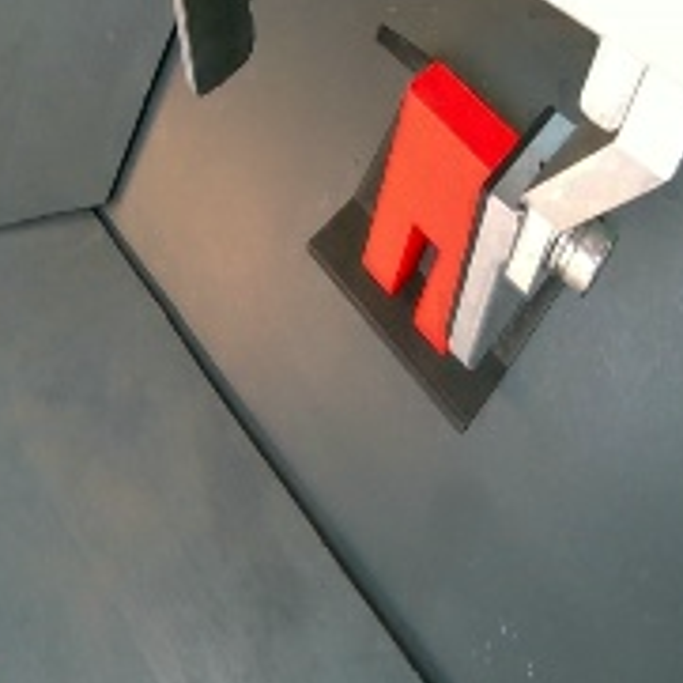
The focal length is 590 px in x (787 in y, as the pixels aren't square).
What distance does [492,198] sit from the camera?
109mm

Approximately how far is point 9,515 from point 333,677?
22.9 cm

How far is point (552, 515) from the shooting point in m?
0.342

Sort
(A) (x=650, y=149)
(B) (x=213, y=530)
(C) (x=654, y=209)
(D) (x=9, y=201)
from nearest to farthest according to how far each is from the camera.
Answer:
(A) (x=650, y=149), (C) (x=654, y=209), (B) (x=213, y=530), (D) (x=9, y=201)

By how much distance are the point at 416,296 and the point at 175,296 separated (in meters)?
0.199

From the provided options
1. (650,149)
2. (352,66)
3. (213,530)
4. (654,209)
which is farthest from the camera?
(213,530)

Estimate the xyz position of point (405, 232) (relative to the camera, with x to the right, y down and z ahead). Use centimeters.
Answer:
(3.3, -4.3, 30.6)

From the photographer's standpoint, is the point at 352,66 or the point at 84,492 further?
the point at 84,492

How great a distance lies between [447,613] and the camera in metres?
0.377

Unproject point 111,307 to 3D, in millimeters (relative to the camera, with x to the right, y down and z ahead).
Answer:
(-176, -19, 441)

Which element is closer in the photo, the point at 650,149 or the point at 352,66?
the point at 650,149

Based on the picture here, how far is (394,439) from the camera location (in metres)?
0.379

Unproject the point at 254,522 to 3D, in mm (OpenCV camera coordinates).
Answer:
(-59, 91, 399)

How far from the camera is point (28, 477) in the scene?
1.300 ft

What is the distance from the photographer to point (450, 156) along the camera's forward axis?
26.2 cm

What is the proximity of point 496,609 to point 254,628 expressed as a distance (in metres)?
0.149

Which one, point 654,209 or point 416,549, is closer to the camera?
point 654,209

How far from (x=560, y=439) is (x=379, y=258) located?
12.5 cm

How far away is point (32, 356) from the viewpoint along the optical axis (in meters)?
0.423

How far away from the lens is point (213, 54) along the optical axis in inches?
5.98

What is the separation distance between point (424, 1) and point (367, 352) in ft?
0.534

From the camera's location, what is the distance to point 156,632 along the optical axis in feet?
1.225

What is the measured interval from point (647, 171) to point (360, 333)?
0.956 ft
